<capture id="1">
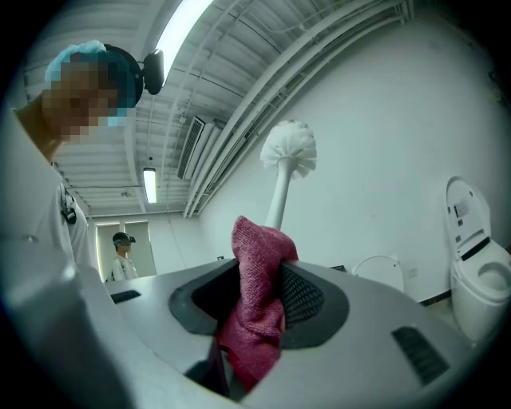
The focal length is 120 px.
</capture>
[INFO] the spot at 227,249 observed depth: 249 cm
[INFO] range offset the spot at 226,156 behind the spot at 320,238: 65 cm
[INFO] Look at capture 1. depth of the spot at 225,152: 175 cm
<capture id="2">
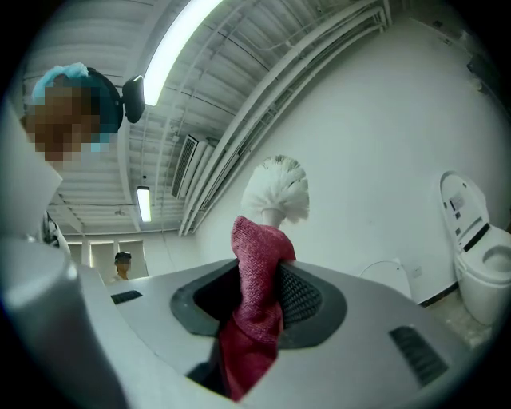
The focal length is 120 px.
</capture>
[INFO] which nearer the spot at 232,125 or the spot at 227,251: the spot at 232,125
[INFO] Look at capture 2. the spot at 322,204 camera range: 112 cm
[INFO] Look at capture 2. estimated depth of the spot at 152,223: 263 cm
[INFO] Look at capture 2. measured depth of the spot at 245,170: 187 cm
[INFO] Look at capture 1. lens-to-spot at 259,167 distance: 172 cm
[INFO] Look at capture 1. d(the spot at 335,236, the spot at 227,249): 214 cm
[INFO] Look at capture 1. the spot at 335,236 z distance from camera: 105 cm
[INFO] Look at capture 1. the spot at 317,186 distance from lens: 117 cm
